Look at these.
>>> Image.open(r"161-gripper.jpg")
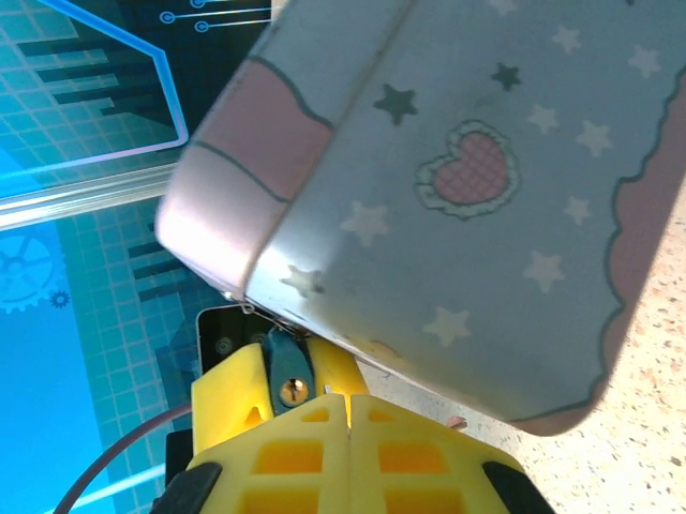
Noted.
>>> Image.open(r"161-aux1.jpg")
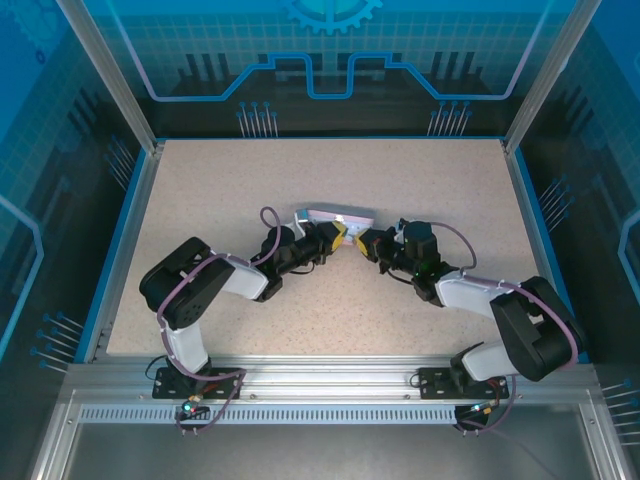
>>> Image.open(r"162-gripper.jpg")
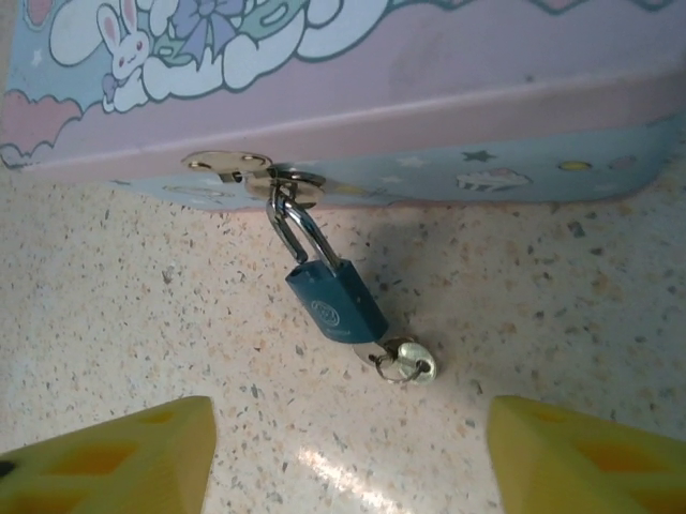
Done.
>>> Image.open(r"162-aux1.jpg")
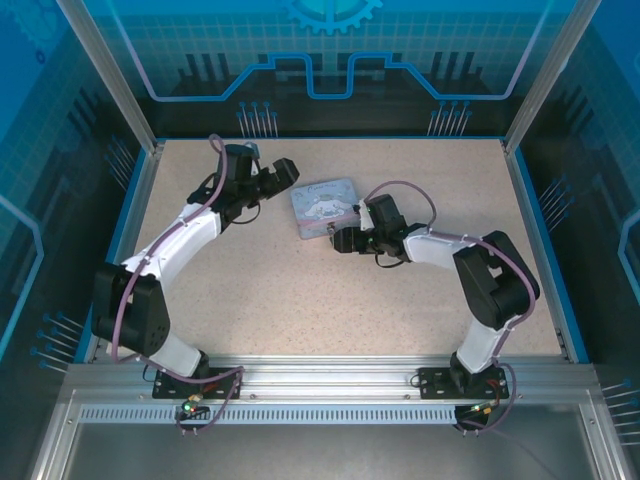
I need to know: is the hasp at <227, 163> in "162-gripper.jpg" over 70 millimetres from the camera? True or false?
True.
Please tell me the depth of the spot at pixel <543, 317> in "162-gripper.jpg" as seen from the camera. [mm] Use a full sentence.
The spot at pixel <543, 317> in "162-gripper.jpg" lies at roughly 114 millimetres from the camera.
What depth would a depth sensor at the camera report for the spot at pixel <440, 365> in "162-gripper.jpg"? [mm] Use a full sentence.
Seen from the camera, the spot at pixel <440, 365> in "162-gripper.jpg" lies at a depth of 127 millimetres.
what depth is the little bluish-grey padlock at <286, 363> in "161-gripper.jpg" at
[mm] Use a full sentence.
By my estimate, the little bluish-grey padlock at <286, 363> in "161-gripper.jpg" is 118 millimetres from the camera.
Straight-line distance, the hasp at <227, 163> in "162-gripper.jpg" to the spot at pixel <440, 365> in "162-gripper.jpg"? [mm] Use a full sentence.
The real-world distance between the hasp at <227, 163> in "162-gripper.jpg" and the spot at pixel <440, 365> in "162-gripper.jpg" is approximately 84 millimetres.
